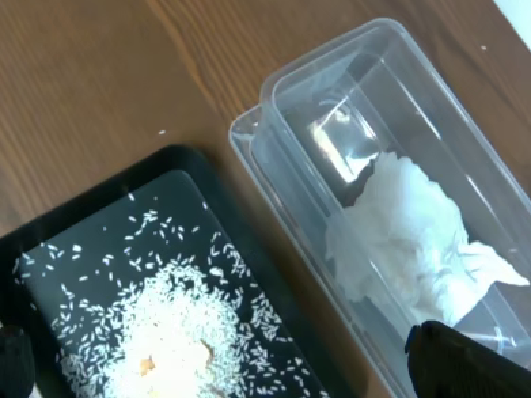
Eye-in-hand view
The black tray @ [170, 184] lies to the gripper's left.
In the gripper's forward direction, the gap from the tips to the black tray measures 28 centimetres.
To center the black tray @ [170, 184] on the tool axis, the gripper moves 4 centimetres to the left and 9 centimetres down.
